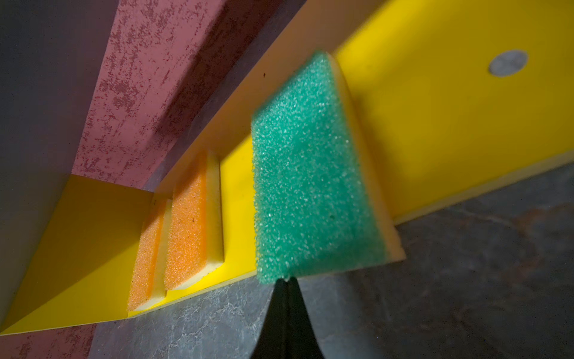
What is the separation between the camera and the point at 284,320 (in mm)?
68

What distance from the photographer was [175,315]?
0.226 m

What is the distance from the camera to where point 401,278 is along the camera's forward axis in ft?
0.296

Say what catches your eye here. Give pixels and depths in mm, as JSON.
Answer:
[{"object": "green sponge", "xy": [314, 173], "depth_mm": 99}, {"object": "orange sponges", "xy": [186, 224], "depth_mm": 190}]

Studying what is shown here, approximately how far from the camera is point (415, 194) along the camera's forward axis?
0.278 ft

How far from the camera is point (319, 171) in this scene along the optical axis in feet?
0.320

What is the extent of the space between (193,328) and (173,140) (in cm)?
39.3

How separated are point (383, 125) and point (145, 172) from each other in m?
0.631

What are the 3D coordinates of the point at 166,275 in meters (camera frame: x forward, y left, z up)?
(0.190, 0.110, -0.089)

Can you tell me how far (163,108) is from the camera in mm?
400

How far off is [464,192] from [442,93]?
0.041m

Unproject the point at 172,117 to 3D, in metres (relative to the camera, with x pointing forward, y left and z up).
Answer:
(0.421, 0.229, 0.110)

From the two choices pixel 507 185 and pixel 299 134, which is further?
pixel 299 134

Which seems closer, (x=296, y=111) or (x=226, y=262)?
(x=296, y=111)

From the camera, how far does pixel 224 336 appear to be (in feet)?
0.526

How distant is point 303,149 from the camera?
109mm

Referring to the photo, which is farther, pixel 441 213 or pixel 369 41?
pixel 369 41
